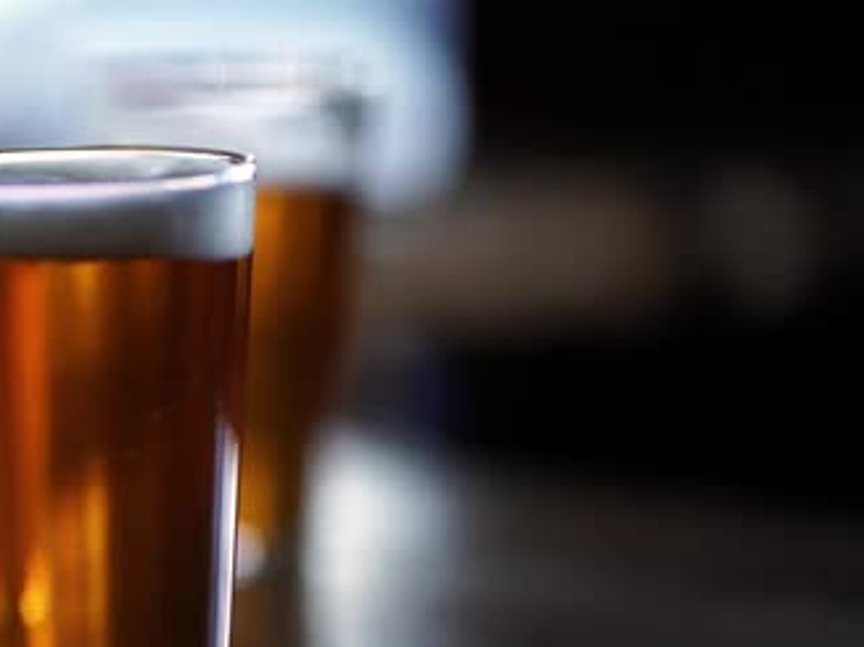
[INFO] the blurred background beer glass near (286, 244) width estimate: 82 mm
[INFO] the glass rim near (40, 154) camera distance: 730 mm
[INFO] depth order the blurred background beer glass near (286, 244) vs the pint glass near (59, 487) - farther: The blurred background beer glass
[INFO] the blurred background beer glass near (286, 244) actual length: 159 mm
